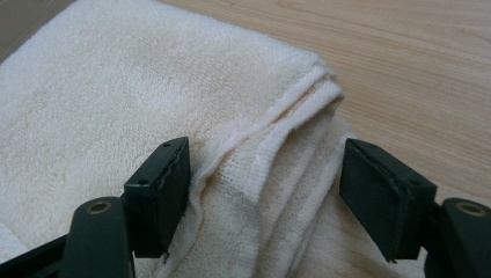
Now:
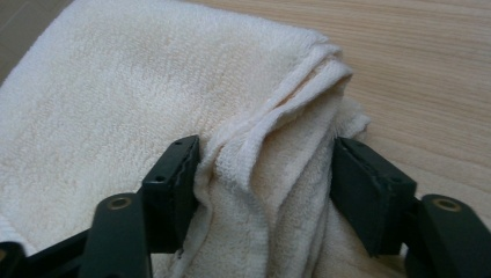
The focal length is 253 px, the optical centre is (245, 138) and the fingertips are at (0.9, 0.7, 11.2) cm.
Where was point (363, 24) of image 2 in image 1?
[347, 49]
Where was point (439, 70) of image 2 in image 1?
[410, 96]
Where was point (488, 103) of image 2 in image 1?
[448, 129]
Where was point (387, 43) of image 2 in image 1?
[367, 68]
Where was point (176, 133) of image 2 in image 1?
[171, 133]
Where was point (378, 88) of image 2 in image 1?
[358, 108]
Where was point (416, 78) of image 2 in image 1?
[391, 102]
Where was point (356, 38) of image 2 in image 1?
[340, 61]
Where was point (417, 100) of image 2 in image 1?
[391, 121]
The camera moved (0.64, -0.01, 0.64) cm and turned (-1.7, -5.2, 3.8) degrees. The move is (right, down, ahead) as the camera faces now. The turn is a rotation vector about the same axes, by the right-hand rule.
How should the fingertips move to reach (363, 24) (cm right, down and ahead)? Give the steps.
Same point in image 1: (347, 49)
Lens distortion: small
With the camera's turn undone = (347, 49) rotated by (1.7, 5.2, -3.8) degrees = (369, 29)
Shift in x = 369 − 363 = 6 px, too small to triangulate
Estimated depth ≈ 13.9 cm
Right of the camera = (x − centre x) × depth ÷ focal length = (363 − 245) × 13.9 ÷ 253 = 6.5 cm
Down from the camera = (y − centre y) × depth ÷ focal length = (24 − 138) × 13.9 ÷ 253 = -6.3 cm
Offset = (right, down, depth) − fingertips = (6.5, -6.3, 13.9) − (0.9, 0.7, 11.2) = (5.6, -7.0, 2.7) cm
Would closing now pinch that exact spot? no
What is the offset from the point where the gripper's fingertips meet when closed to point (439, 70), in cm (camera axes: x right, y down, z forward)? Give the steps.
Same point in image 1: (410, 96)
Lens distortion: small
With the camera's turn undone = (410, 96) rotated by (1.7, 5.2, -3.8) degrees = (442, 73)
Shift in x = 442 − 439 = 3 px, too small to triangulate
Estimated depth ≈ 11.4 cm
Right of the camera ≈ 8.9 cm
Down from the camera ≈ -3.1 cm
Offset = (right, down, depth) − fingertips = (8.9, -3.1, 11.4) − (0.9, 0.7, 11.2) = (8.0, -3.8, 0.2) cm
Would closing now pinch that exact spot? no
